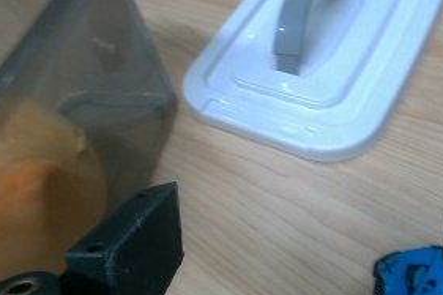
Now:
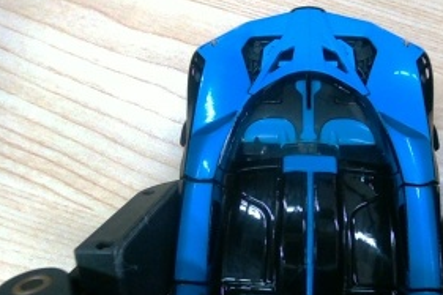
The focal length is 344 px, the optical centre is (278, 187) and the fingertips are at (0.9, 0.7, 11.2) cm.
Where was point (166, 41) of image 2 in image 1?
[347, 239]
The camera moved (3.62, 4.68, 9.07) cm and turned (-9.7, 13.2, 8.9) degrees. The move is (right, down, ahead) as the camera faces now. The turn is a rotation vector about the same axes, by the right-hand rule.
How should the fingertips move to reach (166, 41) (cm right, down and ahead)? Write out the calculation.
In image 1: (347, 239)
Lens distortion: small
Without the rotation = (347, 239) rotated by (9.7, -13.2, -8.9) degrees = (269, 175)
Parallax in y = 175 - 41 = 134 px
Pixels from centre = 175 - 187 = -12 px
Depth = (focal length × move down - pixels from centre × move ahead) / parallax = (344 × 4.68 - (-12) × 9.07) / 134 = (1609.92 - (-108.84)) / 134 = 1718.76 / 134 = 12.8 cm
Right of the camera = (x - centre x) × depth / focal length = (166 - 278) × 12.8 / 344 = -4.2 cm
Down from the camera = (y - centre y) × depth / focal length = (41 - 187) × 12.8 / 344 = -5.4 cm
From the fingertips = (right, down, depth) - fingertips = (-4.2, -5.4, 12.8) - (0.9, 0.7, 11.2) = (-5.1, -6.1, 1.6) cm
Between the fingers? no
